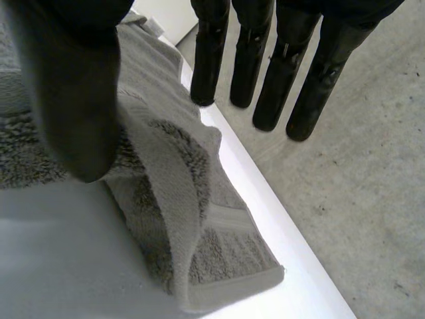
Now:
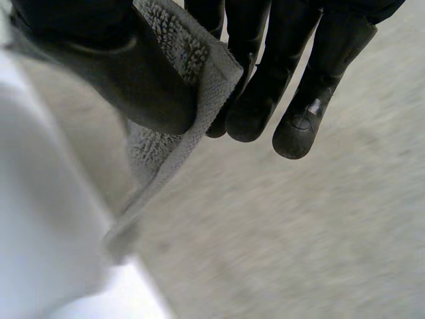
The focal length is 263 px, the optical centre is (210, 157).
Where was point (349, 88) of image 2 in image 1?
out of view
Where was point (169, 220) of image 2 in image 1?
[328, 185]
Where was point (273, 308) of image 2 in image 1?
out of view
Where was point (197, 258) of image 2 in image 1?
[360, 222]
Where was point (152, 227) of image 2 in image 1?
[310, 191]
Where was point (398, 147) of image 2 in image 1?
out of view
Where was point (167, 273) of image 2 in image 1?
[326, 234]
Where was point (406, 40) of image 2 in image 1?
out of view
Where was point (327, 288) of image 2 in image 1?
out of view
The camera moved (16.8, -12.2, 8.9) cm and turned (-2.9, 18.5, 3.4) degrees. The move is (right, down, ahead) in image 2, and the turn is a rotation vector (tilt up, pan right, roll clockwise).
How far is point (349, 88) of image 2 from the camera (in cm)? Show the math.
Same point in image 1: out of view, so can't triangulate
Depth ≈ 55.4 cm
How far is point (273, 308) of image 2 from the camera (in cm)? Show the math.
Same point in image 1: out of view, so can't triangulate
Depth ≈ 52.4 cm
